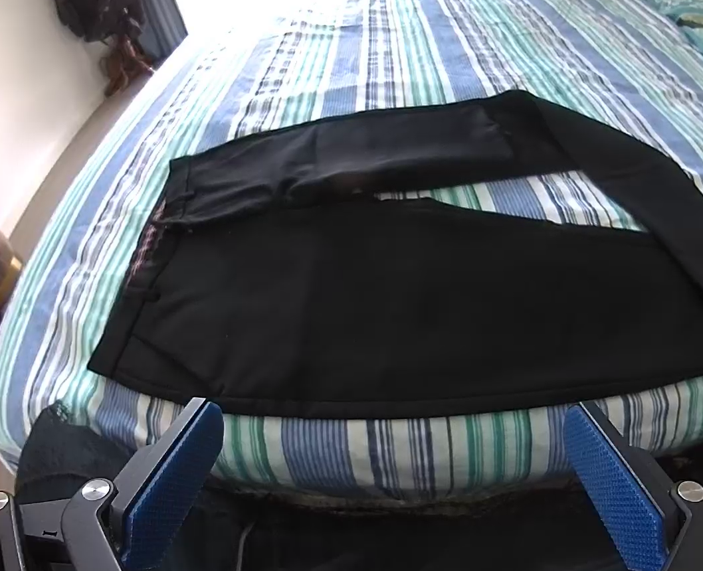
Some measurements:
1. What depth would a depth sensor at the camera report for the spot at (131, 244) in inches?
19.2
2. What depth would a depth sensor at the camera report for the spot at (373, 311) in inches?
13.6
3. What depth would a depth sensor at the camera report for the spot at (147, 95) in inches?
31.7
4. What depth would a depth sensor at the camera report for the spot at (399, 15) in inches?
33.2
5. What depth would a depth sensor at the camera report for the spot at (580, 459) in inches?
3.6
6. What depth would a depth sensor at the camera report for the spot at (686, 178) in inches?
15.3
7. Is the spot at (539, 346) in excess of 30 inches from the lens? Reply YES or NO.
NO.
